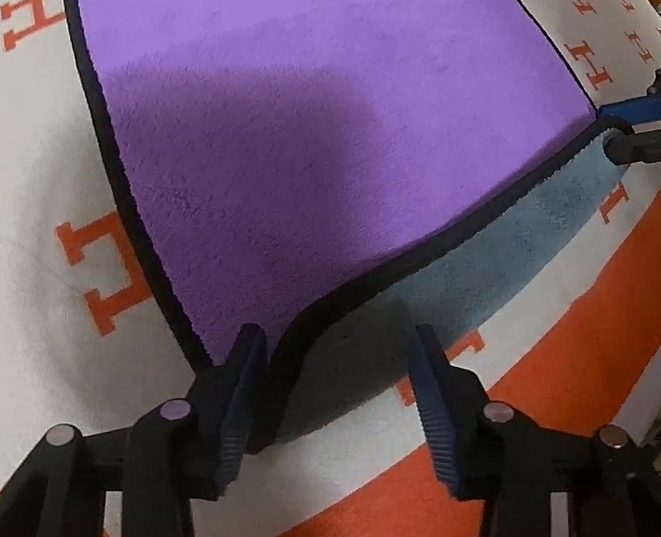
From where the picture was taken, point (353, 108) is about 0.16m away.
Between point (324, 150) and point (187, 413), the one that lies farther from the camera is point (324, 150).
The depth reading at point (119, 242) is 0.13m.
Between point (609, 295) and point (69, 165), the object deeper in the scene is point (609, 295).
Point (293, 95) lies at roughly 0.16m from the camera.
